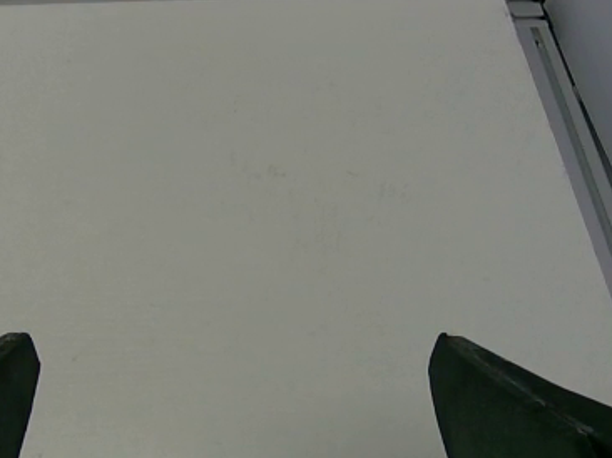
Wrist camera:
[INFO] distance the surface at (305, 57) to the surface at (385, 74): 0.076 m
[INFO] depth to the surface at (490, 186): 0.551 m
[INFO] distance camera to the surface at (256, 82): 0.609 m
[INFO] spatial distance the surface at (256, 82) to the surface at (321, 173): 0.121 m
